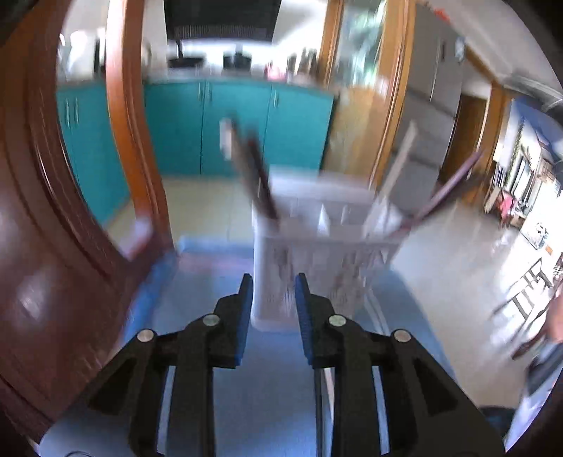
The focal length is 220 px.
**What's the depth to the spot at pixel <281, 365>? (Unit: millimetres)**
186 millimetres.

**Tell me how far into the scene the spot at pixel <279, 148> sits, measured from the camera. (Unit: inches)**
53.8 inches.

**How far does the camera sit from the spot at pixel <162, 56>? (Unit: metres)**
1.125 metres.

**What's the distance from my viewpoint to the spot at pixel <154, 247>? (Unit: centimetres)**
20.5 centimetres.

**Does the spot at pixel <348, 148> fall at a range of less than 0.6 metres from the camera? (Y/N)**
N.

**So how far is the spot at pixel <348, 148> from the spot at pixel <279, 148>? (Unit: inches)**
18.3 inches.

